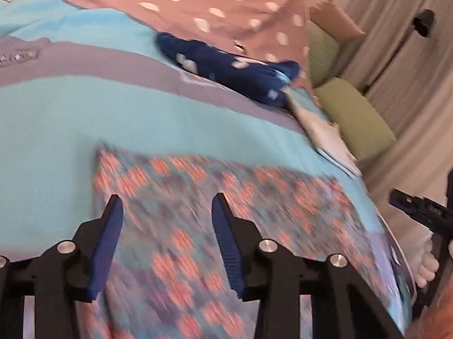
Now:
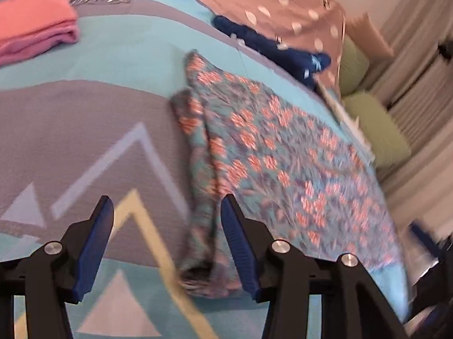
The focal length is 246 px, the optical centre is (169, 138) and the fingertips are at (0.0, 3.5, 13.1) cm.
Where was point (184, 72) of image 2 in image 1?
[91, 188]
